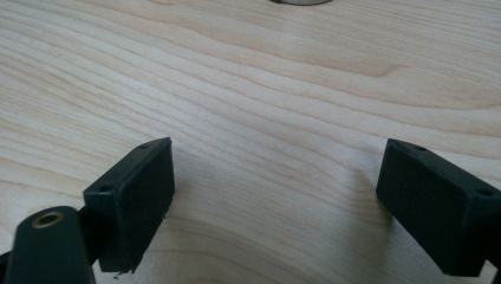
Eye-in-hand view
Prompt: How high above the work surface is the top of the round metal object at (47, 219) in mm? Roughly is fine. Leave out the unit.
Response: 36

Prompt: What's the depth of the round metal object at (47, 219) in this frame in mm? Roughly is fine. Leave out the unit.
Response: 65

